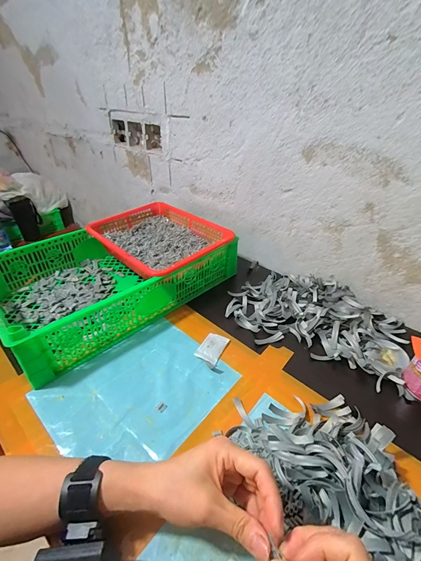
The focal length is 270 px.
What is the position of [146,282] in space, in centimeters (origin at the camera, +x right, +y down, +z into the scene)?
(-11.2, 0.4, 48.3)

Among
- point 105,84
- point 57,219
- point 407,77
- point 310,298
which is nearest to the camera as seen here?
point 407,77

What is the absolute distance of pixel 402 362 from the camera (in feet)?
1.48

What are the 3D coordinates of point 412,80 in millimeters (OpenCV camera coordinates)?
(292, -289, 395)

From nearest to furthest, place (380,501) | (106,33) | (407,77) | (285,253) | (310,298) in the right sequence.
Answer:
(380,501), (407,77), (310,298), (285,253), (106,33)

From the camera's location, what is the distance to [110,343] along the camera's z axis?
487mm

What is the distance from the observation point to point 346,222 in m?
0.54

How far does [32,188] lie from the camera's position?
1.20m

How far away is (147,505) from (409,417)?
42.3 cm

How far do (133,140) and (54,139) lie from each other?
1.716ft

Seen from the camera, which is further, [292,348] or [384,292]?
[384,292]

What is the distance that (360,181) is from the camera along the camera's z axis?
1.611 ft

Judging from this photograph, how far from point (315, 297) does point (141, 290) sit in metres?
0.34

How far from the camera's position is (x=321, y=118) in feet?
1.61

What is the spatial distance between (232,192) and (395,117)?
35.7 centimetres

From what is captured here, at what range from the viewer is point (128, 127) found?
85.4cm

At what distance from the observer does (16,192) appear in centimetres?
116.7

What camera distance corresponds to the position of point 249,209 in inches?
26.83

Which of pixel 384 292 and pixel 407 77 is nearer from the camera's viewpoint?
pixel 407 77

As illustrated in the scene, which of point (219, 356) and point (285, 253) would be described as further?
point (285, 253)

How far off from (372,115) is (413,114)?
0.06 metres

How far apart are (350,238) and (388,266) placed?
0.284ft

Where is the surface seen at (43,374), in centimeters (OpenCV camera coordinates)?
(-24.8, 14.0, 40.7)
